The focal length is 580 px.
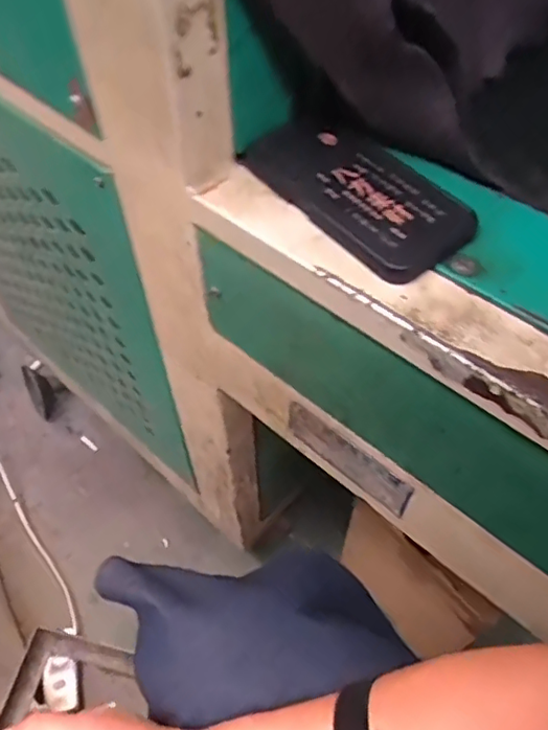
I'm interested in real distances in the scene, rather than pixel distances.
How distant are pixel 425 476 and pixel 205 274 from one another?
0.778ft

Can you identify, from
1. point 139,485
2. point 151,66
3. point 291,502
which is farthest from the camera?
point 139,485

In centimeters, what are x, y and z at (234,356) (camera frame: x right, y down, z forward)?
(-3.6, -0.8, 54.0)

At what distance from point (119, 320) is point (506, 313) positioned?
510 millimetres

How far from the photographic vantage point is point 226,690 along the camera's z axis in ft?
1.211

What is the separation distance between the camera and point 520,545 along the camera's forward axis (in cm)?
40.9

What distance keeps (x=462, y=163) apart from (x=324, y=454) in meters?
0.271

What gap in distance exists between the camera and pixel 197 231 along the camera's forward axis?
449mm

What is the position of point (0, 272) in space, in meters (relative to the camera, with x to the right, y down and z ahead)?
(-0.476, -0.161, 1.018)

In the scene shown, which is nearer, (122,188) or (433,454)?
(433,454)

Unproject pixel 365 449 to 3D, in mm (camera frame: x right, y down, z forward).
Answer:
(75, 69, 477)

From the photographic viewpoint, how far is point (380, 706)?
0.327 m

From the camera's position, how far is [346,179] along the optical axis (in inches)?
15.88

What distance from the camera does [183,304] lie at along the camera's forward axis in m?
0.549

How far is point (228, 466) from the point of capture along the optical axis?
2.587ft

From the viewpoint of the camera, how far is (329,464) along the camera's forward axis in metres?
0.544

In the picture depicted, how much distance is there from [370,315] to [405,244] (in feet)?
0.169

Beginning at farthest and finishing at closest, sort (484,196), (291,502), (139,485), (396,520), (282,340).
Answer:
(139,485)
(291,502)
(396,520)
(282,340)
(484,196)

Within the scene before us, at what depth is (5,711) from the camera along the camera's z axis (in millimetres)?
768

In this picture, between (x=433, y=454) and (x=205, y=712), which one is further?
(x=433, y=454)

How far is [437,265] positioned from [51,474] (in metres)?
1.122

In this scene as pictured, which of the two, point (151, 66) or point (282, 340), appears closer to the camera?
point (151, 66)

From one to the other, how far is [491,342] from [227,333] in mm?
248
